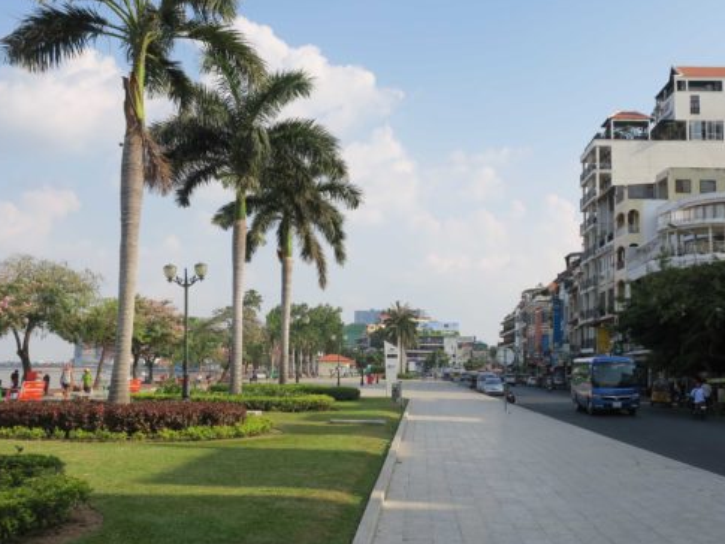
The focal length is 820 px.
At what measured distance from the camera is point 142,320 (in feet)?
166

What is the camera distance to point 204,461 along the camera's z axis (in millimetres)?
13660

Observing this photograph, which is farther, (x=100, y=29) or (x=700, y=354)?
(x=700, y=354)

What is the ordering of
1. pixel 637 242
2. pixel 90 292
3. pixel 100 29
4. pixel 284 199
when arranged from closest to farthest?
pixel 100 29 → pixel 284 199 → pixel 90 292 → pixel 637 242

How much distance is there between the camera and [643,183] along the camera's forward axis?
7421cm

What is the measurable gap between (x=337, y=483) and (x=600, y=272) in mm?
71002

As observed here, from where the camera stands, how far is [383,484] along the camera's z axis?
12237 millimetres

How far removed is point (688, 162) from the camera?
7403 cm

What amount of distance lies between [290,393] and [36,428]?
15829 mm

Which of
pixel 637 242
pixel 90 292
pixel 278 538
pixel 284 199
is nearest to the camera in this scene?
pixel 278 538

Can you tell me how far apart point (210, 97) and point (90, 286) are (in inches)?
731

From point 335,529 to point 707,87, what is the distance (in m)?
75.6

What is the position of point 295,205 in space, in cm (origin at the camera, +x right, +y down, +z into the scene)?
(-275, -272, 3365)

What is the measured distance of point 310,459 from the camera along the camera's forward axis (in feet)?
47.3

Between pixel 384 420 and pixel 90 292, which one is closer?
pixel 384 420

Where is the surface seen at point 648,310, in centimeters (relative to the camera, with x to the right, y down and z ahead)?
(1588, 212, 4487)

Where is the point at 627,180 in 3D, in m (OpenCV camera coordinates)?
(24.45, -8.49, 74.76)

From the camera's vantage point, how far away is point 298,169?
1218 inches

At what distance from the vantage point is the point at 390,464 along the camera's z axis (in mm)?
15102

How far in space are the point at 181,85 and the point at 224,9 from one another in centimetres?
255

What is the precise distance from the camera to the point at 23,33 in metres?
18.1

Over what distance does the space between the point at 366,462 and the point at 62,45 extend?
11465mm

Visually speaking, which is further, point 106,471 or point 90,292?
point 90,292
